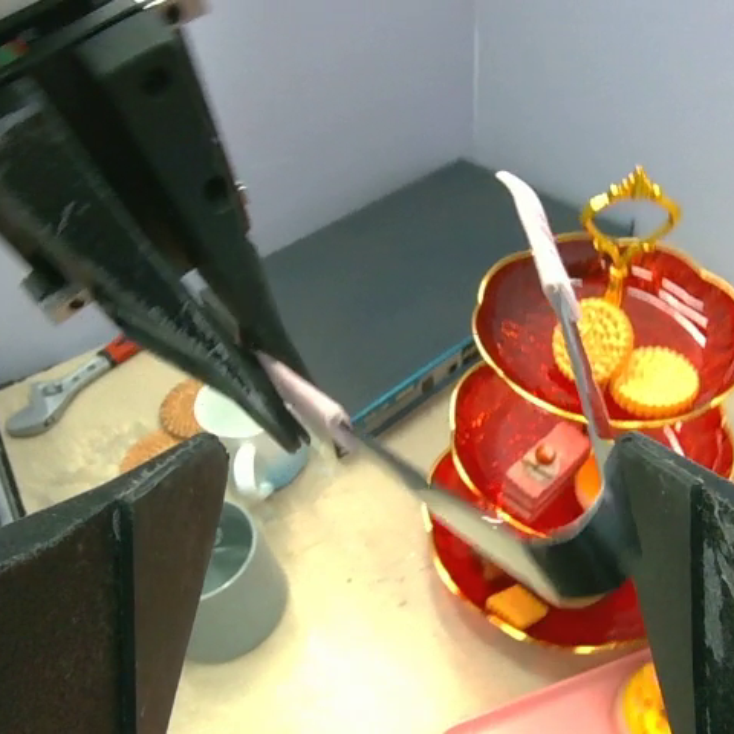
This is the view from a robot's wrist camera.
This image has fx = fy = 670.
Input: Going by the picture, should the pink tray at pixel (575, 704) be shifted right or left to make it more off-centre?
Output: right
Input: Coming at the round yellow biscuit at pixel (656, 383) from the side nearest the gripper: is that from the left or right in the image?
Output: left
